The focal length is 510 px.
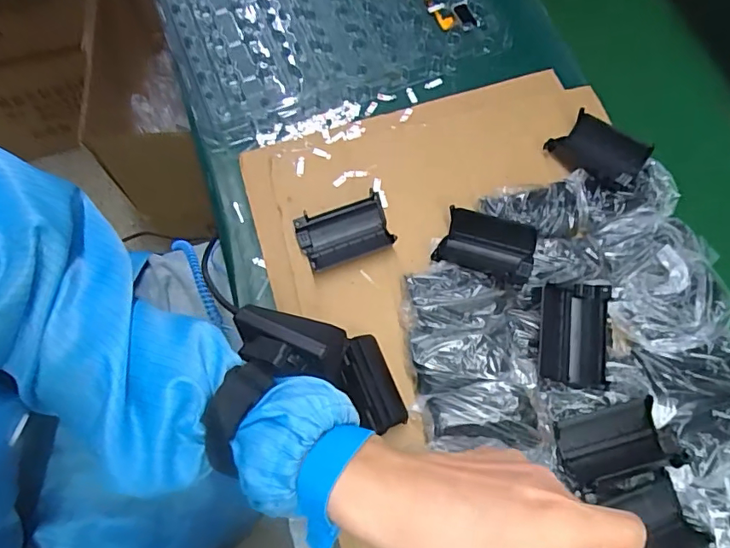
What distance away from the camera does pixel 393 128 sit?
0.459 m

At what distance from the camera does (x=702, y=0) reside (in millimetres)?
1166

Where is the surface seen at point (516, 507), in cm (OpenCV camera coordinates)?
(7.2, 11.2, 24.5)

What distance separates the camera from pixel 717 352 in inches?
14.22

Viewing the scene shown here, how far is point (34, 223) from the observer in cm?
29.9

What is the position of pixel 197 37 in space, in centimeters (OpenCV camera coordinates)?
(-16.1, -22.8, 49.2)

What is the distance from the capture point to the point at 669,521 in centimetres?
32.2

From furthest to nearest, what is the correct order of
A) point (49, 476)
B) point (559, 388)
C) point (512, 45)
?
1. point (512, 45)
2. point (49, 476)
3. point (559, 388)

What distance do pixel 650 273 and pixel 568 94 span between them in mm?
184

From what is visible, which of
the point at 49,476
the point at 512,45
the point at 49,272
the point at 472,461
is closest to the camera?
the point at 472,461

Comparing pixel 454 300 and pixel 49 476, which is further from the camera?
pixel 49 476

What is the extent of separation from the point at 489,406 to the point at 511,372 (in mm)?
29

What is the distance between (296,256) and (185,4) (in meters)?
0.293

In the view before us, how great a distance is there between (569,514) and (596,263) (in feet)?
0.648

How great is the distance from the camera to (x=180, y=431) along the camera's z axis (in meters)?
0.292

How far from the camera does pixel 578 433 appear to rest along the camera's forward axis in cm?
34.0

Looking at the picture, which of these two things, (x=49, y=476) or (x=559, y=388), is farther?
(x=49, y=476)

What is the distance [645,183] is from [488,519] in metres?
0.295

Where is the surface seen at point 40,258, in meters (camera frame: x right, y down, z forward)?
(-0.193, -0.009, 0.304)

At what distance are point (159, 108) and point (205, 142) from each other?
0.493 meters

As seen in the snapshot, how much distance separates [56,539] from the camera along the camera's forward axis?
0.378 metres

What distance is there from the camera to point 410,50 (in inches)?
18.88
